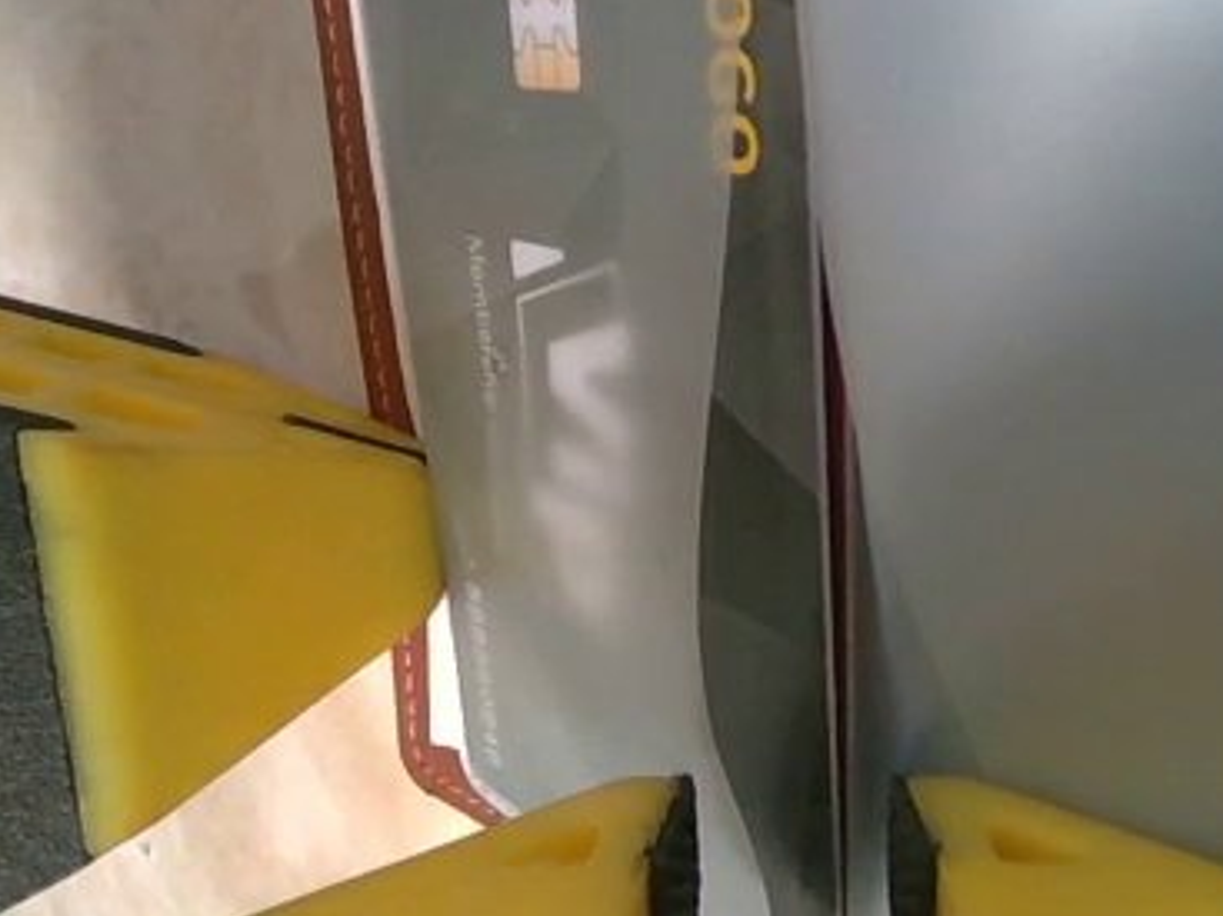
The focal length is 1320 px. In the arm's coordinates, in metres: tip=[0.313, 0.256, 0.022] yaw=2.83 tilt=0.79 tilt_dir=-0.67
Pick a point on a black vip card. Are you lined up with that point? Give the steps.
Black vip card: pixel (578, 18)
Going straight down, the gripper lands at: (820, 829)
Error right in the image ≈ -0.020 m
Error up in the image ≈ 0.058 m
Image right, in the arm's axes = (cos(yaw), sin(yaw)) = (cos(2.83), sin(2.83)) = (-0.952, 0.307)
Image up, in the arm's axes = (-sin(yaw), cos(yaw)) = (-0.307, -0.952)
Move = error right × image right + error up × image up = -0.020 × (-0.952, 0.307) + 0.058 × (-0.307, -0.952) = (0.001, -0.061) m
Goal = tip + move = (0.313, 0.256) + (0.001, -0.061) = (0.314, 0.195) m
Length of the move = √(0.001² + (-0.061)²) = 0.061 m
Lined up (within 0.02 m)? 0.061 ≥ 0.02, so no
